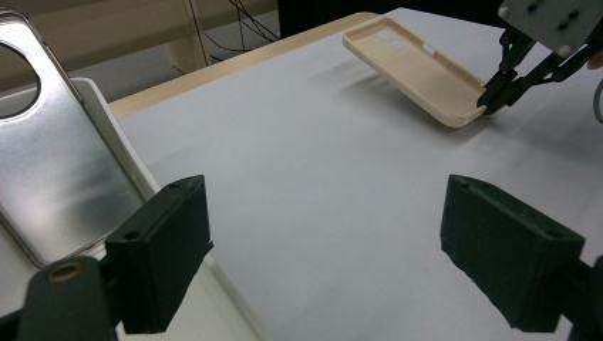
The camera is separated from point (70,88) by 8.6 in.
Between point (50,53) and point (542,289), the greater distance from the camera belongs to point (50,53).
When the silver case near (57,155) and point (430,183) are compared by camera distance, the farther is point (430,183).
